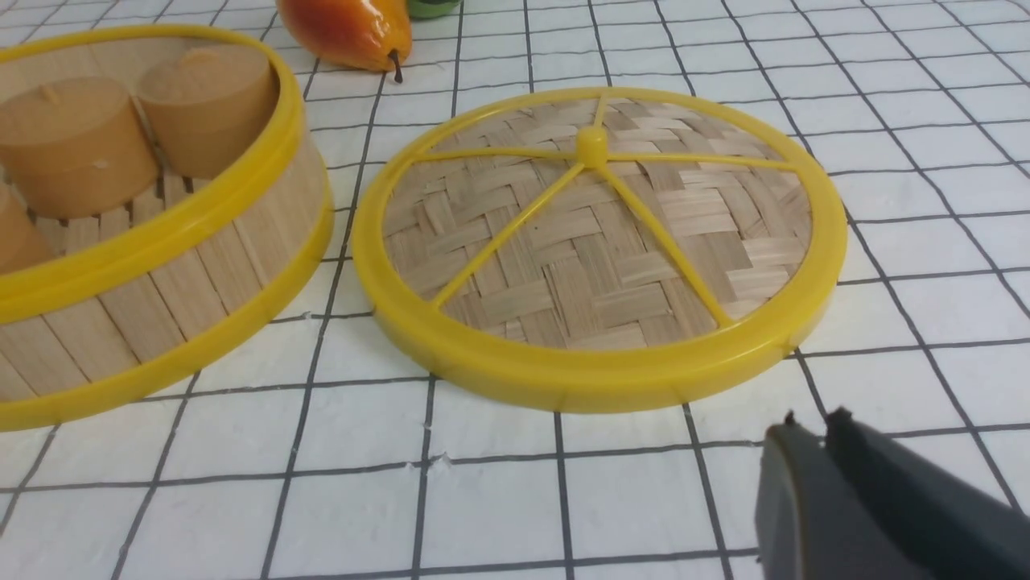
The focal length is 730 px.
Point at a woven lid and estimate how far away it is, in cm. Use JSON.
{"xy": [588, 280], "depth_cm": 28.1}
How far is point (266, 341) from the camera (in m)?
0.305
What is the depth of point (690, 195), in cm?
30.9
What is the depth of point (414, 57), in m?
0.492
